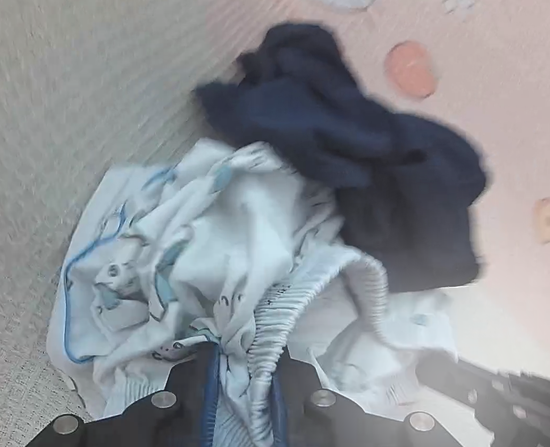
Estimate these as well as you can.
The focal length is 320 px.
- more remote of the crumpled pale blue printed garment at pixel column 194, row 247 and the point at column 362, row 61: The point at column 362, row 61
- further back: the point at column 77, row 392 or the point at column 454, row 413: The point at column 454, row 413
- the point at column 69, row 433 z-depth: 5.2 centimeters
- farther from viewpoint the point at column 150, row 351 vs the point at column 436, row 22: The point at column 436, row 22
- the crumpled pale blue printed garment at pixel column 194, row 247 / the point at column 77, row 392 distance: 10.2 centimeters
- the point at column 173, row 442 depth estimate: 6.0 centimeters
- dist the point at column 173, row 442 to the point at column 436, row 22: 42.3 centimeters
